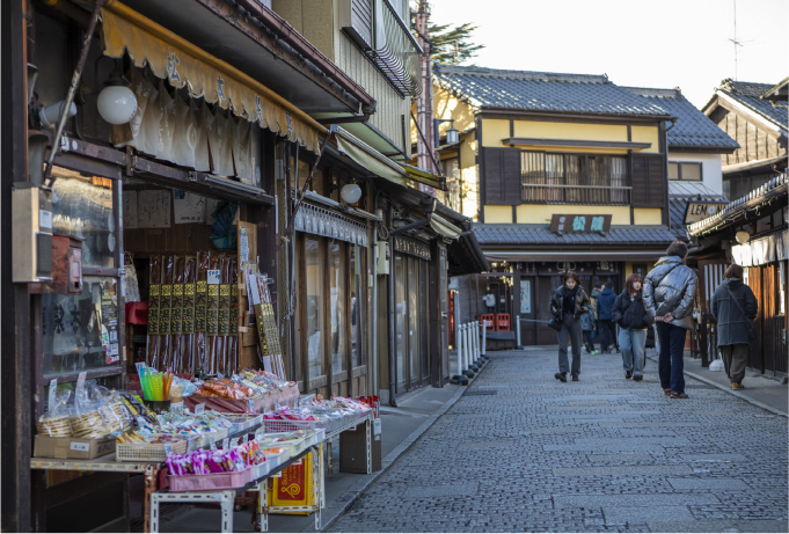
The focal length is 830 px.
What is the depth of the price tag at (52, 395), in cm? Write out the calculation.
Opposite edges: (53, 378), (50, 412)
Physical size ≈ 19.4 cm
Apparent size = √((53 - 50)² + (412 - 378)²) = 34 px
Distance = focal length · physical size / apparent size = 830 · 19.4 / 34 = 473.6 cm
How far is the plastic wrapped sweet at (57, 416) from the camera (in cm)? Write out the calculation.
Opposite edges: (62, 390), (62, 437)
Physical size ≈ 26.1 cm
Apparent size = 437 - 390 = 47 px
Distance = focal length · physical size / apparent size = 830 · 26.1 / 47 = 460.9 cm
